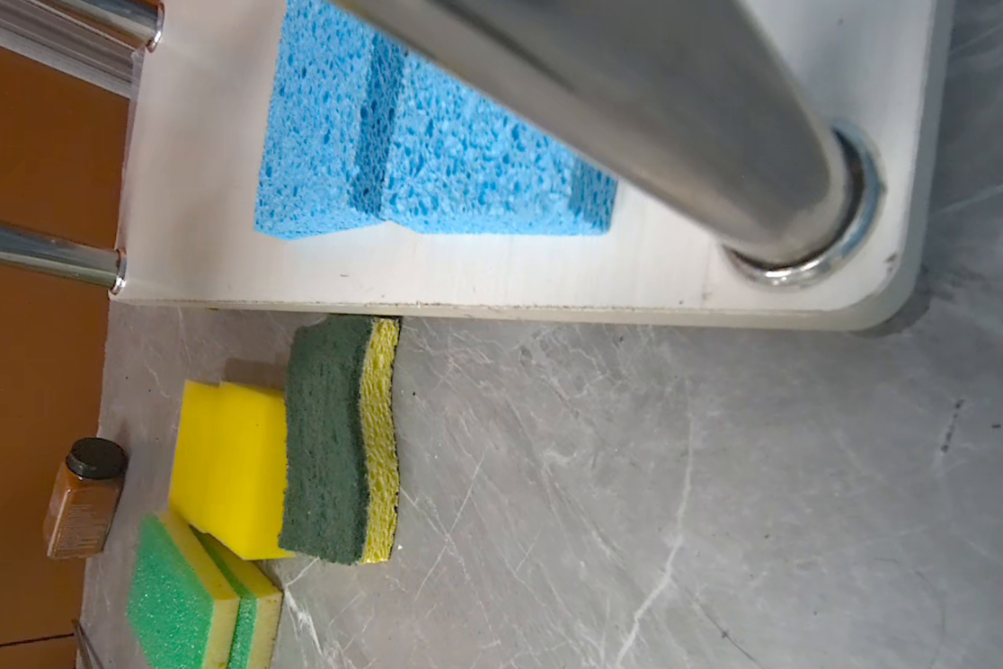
1. A sideways reach starts at the small brown bottle @ x=89, y=476 and ends at the blue sponge. Which image direction is that, left or right?
Right.
2. Numbering them 1 and 2 from the right in this photo, which gets number 1, the blue sponge or the small brown bottle @ x=89, y=476?
The blue sponge.
3. With one ping from a sonar on the camera, would it pick up the echo off the blue sponge before the one off the small brown bottle @ x=89, y=476?
Yes.
4. With equal real widths, which would appear narrower in the image: the small brown bottle @ x=89, y=476 or the blue sponge?
The small brown bottle.
